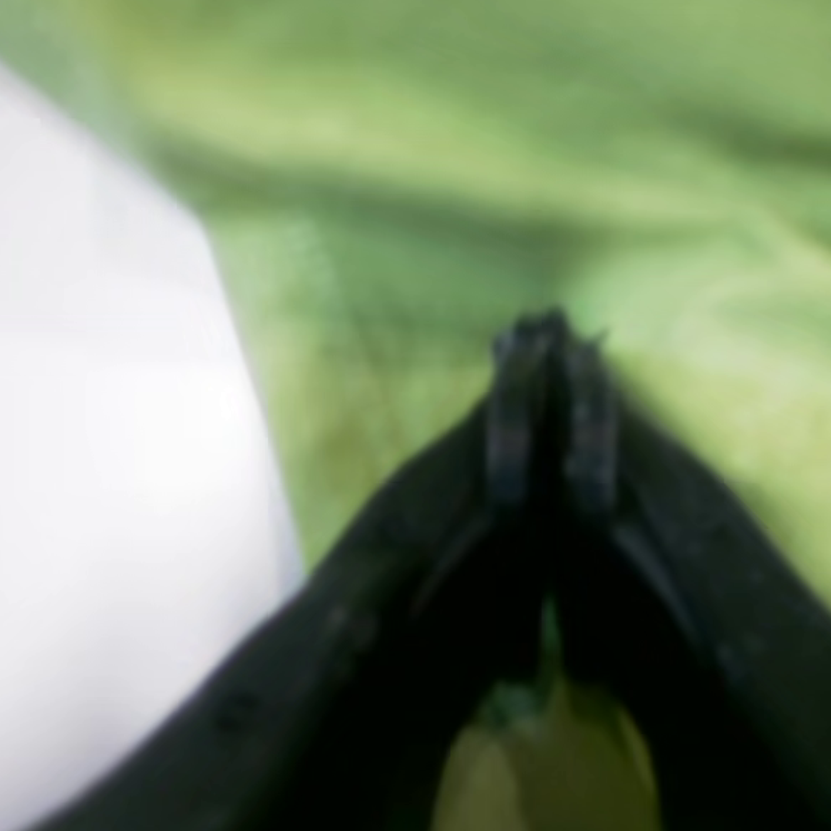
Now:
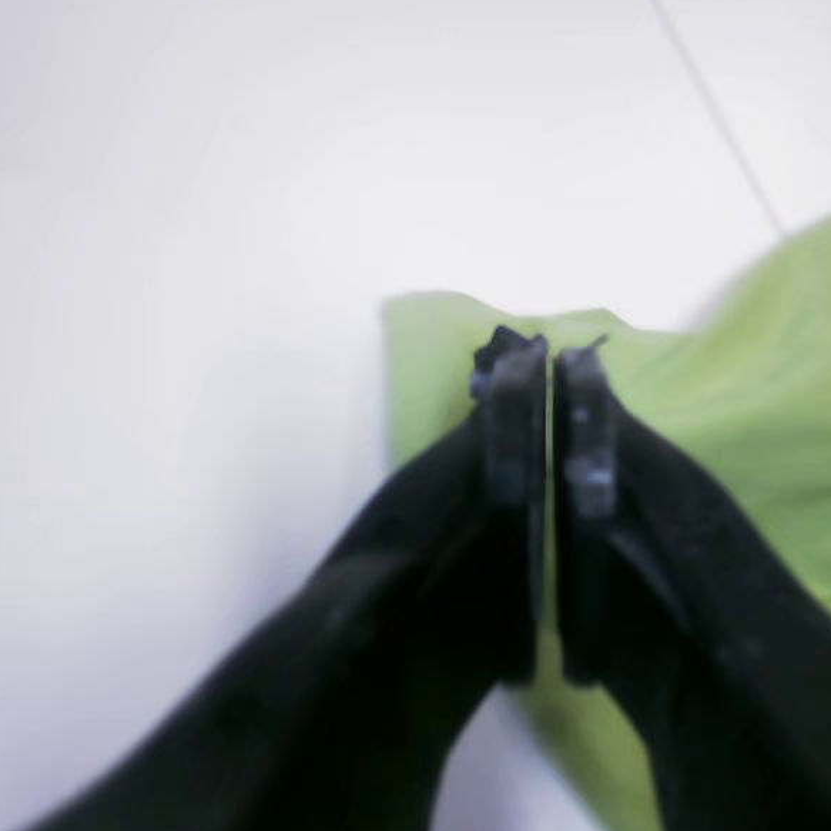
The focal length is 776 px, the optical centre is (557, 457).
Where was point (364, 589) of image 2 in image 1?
on the gripper
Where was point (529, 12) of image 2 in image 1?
out of view
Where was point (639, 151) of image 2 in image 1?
out of view
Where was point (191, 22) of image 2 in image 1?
out of view
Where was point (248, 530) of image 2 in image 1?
out of view
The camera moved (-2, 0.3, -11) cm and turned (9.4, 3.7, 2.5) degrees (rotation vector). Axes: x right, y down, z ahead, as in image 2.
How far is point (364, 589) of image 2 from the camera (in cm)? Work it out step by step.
Match in image 1: it moves with the camera, so can't triangulate
Estimated depth ≈ 7.3 cm
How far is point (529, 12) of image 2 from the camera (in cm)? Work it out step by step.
Match in image 1: out of view, so can't triangulate
Estimated depth ≈ 26.0 cm
